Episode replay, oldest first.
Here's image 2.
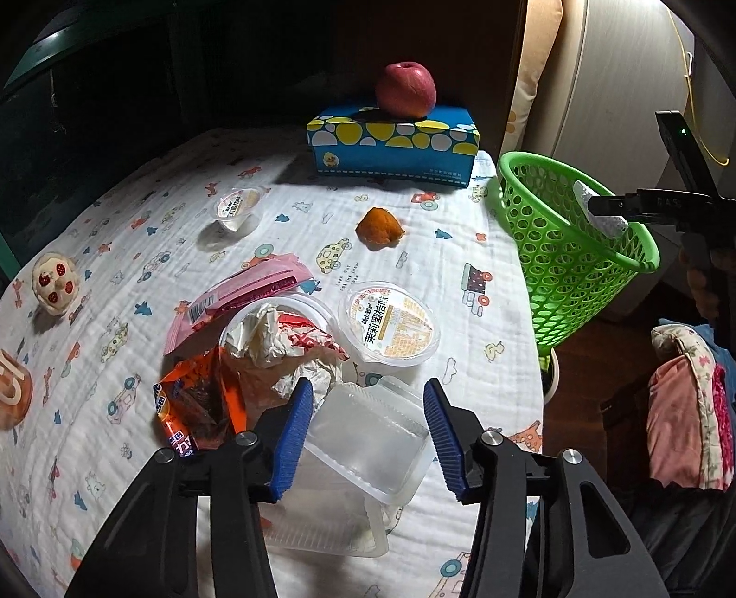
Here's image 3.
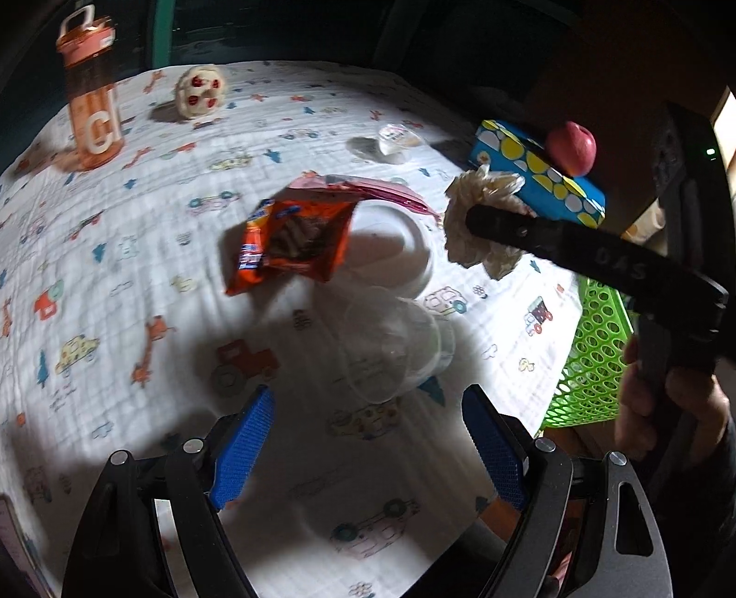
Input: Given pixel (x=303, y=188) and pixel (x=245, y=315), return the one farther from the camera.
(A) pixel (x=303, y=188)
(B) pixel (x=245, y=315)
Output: A
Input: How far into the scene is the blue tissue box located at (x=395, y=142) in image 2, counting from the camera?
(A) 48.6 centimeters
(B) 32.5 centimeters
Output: B
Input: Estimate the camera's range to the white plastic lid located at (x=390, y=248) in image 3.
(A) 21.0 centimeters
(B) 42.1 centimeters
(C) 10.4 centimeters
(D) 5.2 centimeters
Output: A
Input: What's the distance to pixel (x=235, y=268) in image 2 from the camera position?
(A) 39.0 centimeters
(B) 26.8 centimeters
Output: B
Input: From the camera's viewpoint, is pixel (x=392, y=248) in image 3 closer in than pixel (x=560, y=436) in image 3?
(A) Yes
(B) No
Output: A
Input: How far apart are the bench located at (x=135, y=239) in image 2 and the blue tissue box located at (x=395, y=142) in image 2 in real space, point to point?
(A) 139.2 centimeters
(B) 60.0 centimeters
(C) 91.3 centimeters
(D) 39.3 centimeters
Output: D
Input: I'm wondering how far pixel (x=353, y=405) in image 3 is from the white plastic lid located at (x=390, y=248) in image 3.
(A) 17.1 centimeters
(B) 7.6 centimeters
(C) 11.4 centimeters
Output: C
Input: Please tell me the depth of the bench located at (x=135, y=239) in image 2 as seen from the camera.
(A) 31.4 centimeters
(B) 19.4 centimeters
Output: A
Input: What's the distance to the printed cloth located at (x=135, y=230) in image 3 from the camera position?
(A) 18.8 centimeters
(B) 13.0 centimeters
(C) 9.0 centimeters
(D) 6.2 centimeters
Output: A
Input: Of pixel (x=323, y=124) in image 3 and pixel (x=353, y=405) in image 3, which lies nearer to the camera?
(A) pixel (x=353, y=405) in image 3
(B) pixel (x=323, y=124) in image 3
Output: A
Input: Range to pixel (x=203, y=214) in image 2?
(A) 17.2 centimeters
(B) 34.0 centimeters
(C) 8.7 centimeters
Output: B
